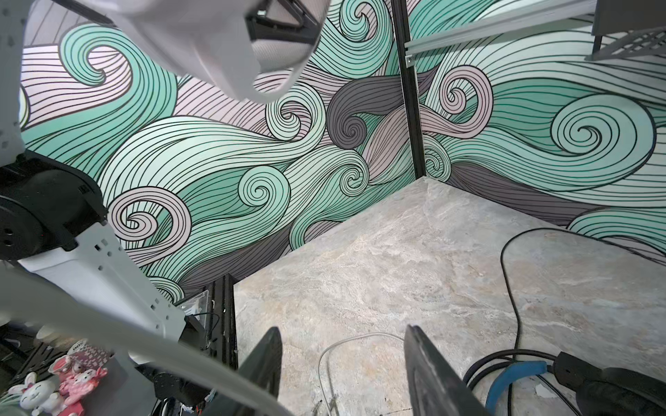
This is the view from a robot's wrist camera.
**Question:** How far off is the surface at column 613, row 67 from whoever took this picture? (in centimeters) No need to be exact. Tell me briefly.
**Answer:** About 37 centimeters.

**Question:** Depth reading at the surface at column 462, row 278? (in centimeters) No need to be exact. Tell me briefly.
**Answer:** Maybe 48 centimeters.

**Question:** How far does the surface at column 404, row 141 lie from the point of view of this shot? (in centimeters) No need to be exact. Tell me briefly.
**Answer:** Around 83 centimeters.

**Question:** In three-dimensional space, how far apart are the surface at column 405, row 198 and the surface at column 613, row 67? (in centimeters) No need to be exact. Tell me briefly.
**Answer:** Estimated: 50 centimeters.

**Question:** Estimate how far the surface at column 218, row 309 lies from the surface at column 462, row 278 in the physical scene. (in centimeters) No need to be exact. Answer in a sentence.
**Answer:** The distance is about 59 centimeters.

